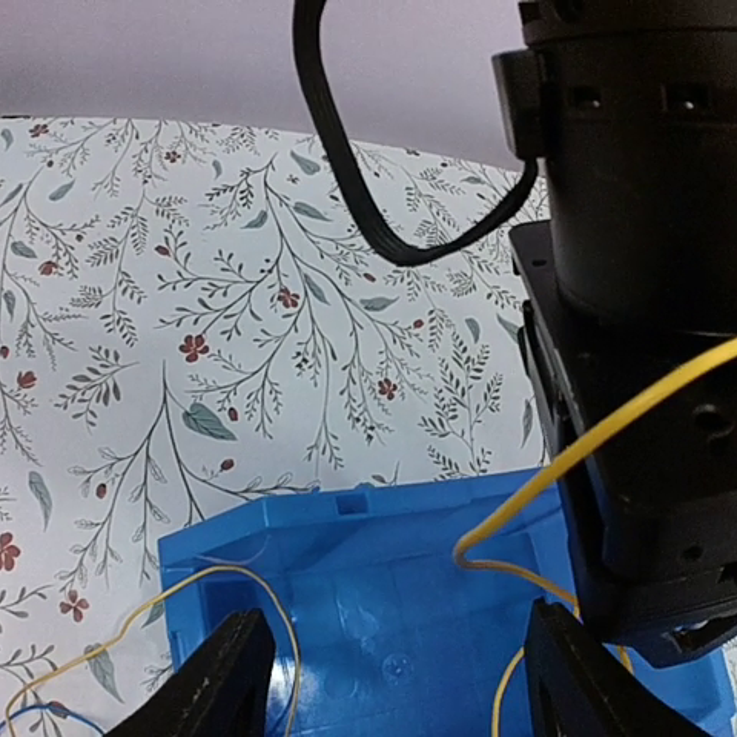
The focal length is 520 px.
Q1. How much should the claw move across and up or down to aim at the blue plastic three-compartment bin at (409, 636)? A rough figure will do.
A1. Right 10 millimeters / down 156 millimeters

Q2. How much more must the gripper move forward for its fingers to be level with the blue plastic three-compartment bin at (409, 636)? A rough figure will do.
A2. 109 millimeters

